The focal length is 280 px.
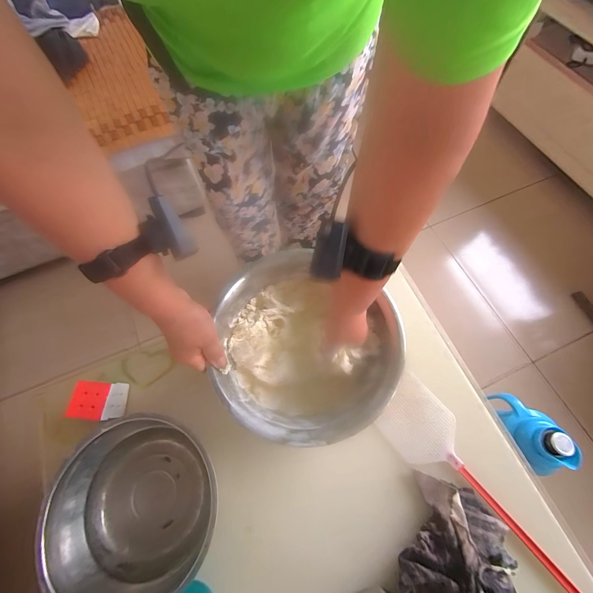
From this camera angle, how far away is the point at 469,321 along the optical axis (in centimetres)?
111.8

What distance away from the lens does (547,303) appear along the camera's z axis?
1073mm

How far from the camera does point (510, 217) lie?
1236 mm

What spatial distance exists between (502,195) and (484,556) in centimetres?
137.8

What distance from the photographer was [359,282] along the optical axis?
0.345 m

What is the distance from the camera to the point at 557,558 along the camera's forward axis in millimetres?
382

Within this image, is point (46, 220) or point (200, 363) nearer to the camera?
point (46, 220)

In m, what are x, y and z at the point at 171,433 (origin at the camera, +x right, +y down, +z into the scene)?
(-0.200, 0.218, 0.447)

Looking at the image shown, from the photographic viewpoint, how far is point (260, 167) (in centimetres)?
59.6

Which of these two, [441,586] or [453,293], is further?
[453,293]

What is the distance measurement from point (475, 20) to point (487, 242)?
4.475ft

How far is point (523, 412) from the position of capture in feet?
1.944

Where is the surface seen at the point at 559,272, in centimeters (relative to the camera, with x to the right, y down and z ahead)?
(102.2, -9.2, 108.6)

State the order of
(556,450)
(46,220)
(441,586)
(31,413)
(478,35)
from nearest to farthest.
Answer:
(478,35) < (46,220) < (441,586) < (556,450) < (31,413)

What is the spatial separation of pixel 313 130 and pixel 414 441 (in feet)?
1.833

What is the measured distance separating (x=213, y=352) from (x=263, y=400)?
0.122 m

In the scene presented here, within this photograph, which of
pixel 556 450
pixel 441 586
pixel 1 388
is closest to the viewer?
pixel 441 586

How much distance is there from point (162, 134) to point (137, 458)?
0.829 m

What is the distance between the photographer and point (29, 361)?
0.902 m

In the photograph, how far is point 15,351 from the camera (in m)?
0.911

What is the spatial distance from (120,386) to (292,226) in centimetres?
57.2

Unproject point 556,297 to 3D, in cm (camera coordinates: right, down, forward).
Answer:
(98.5, 0.2, 105.8)
